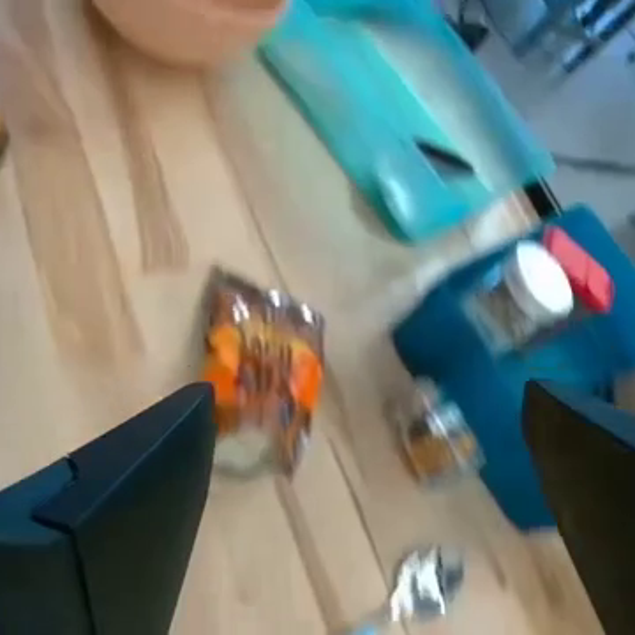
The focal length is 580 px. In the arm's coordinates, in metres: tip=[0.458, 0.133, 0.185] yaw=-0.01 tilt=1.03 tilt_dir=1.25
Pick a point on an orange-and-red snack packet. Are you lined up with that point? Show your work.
Orange-and-red snack packet: pixel (263, 378)
Where the gripper would land, going straight down: (152, 574)
Gap right in the image ≈ 0.037 m
Gap up in the image ≈ 0.095 m
Image right, in the arm's axes = (cos(yaw), sin(yaw)) = (cos(-0.01), sin(-0.01)) = (1.000, -0.010)
Image up, in the arm's axes = (-sin(yaw), cos(yaw)) = (0.010, 1.000)
Move = gap right · image right + gap up · image up = 0.037 · (1.000, -0.010) + 0.095 · (0.010, 1.000) = (0.038, 0.095) m
New position = tip + move = (0.458, 0.133) + (0.038, 0.095) = (0.496, 0.228) m
Length of the move = √(0.038² + 0.095²) = 0.102 m
Lined up (within 0.02 m)? 0.102 ≥ 0.02, so no
